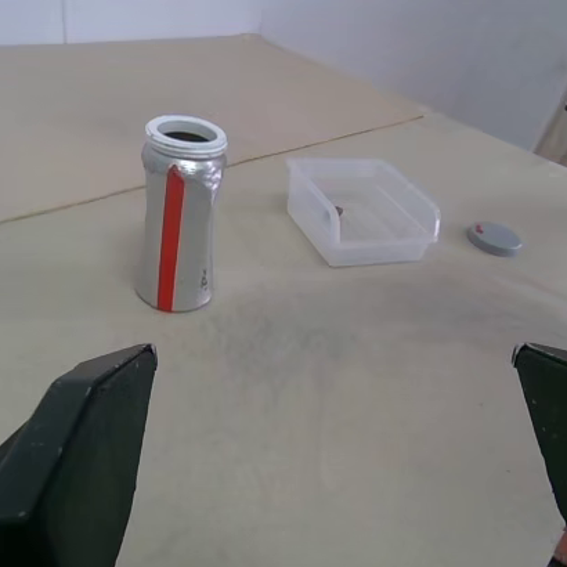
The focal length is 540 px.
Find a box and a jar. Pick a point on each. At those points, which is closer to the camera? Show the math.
Box: at (364, 212), depth ≈ 49.3 cm
Jar: at (179, 213), depth ≈ 30.3 cm
Depths: 30.3 < 49.3
Answer: jar
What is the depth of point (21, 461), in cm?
6.3
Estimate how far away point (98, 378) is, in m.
0.078
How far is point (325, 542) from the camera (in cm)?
23.3
